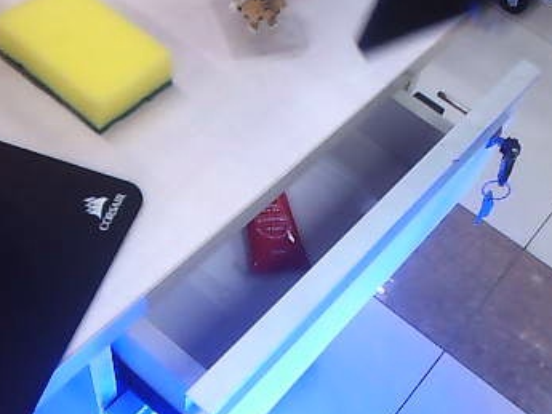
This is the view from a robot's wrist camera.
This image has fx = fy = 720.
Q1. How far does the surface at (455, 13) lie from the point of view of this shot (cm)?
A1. ~33.9 cm

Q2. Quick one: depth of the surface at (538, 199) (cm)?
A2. ~150.9 cm

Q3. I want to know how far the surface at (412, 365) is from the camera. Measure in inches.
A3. ~48.9 in

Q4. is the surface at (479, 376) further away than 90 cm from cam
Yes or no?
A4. yes

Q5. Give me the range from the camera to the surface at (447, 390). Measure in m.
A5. ~1.225 m

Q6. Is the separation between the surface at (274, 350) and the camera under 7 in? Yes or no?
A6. no

